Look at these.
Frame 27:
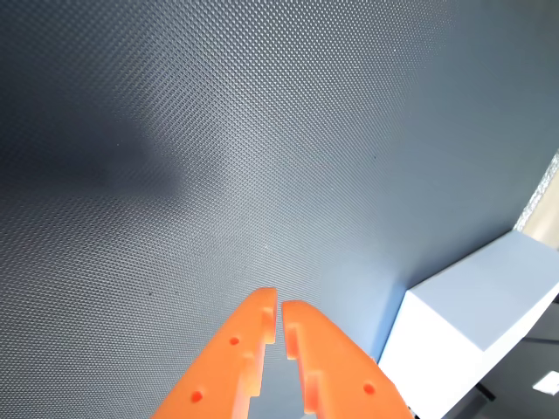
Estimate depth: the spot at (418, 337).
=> Roughly 43.0 centimeters.
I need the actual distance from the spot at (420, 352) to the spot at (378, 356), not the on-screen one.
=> roughly 9.3 centimeters
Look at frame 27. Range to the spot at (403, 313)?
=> Depth: 44.5 centimeters.
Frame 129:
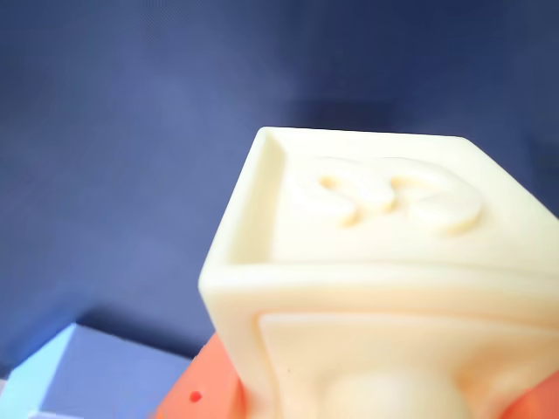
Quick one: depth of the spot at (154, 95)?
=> That's 14.4 centimeters.
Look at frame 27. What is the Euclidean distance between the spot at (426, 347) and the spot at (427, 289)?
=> It's about 7.9 centimeters.
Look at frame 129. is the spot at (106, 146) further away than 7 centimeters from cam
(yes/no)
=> yes
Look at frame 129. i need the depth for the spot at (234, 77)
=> It's 13.5 centimeters away.
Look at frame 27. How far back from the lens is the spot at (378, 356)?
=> The camera is 51.2 centimeters from the spot at (378, 356).
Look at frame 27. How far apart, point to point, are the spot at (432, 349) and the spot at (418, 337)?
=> ~2.3 centimeters
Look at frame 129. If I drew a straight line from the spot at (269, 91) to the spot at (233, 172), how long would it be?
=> My estimate is 4.9 centimeters.
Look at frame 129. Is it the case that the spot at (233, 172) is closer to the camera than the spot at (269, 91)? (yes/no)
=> no
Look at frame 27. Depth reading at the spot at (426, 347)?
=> Close to 42.2 centimeters.
